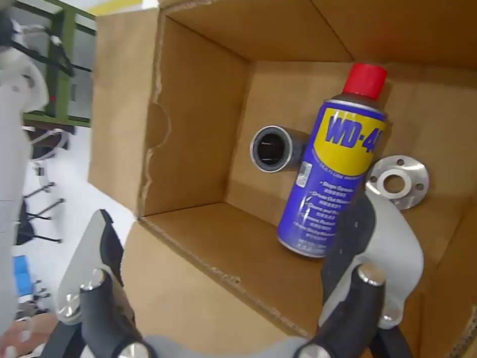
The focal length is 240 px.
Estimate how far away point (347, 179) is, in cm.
22.9
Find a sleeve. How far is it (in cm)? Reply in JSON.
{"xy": [273, 149], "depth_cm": 27.4}
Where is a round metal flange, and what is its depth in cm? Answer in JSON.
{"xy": [398, 181], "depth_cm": 24.0}
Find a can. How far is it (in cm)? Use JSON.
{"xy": [340, 168], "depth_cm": 22.7}
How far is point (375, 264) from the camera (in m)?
0.07
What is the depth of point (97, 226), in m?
0.10
